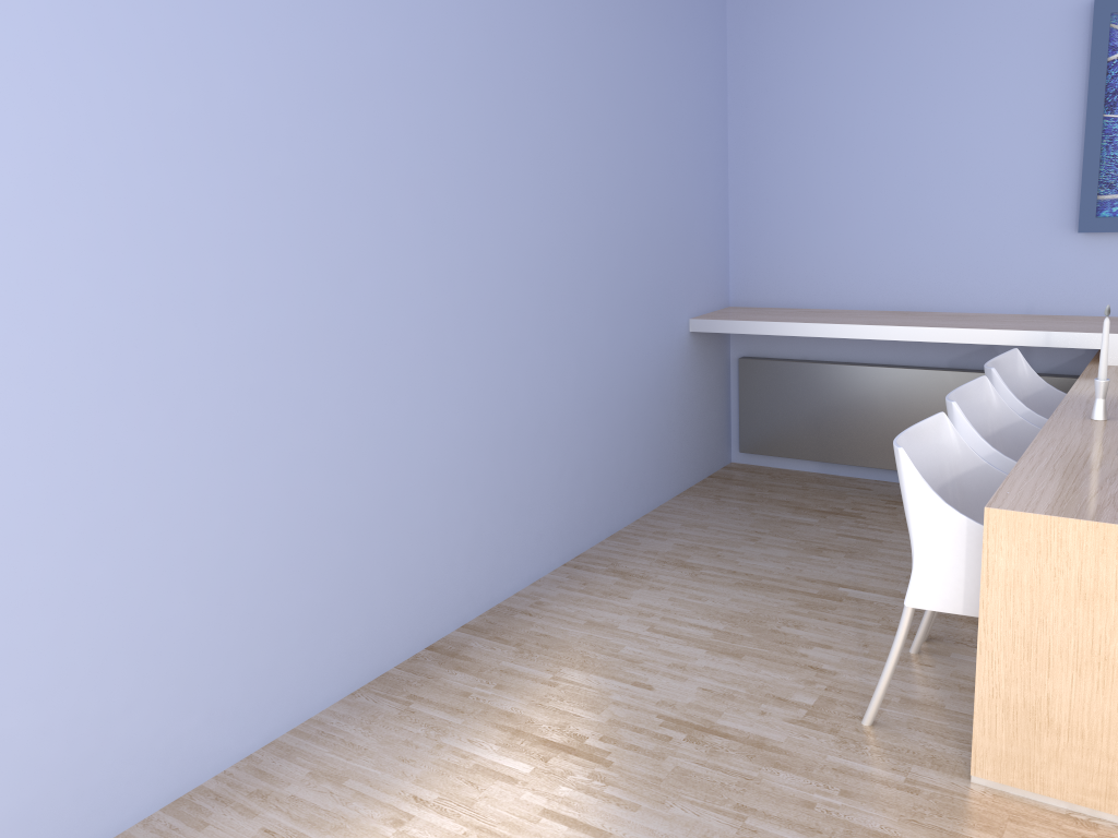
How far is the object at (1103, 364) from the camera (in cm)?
289.7
